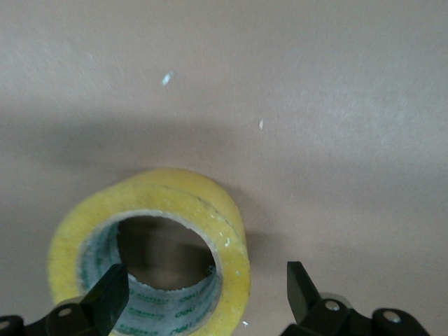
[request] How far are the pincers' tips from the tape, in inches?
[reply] 0.9
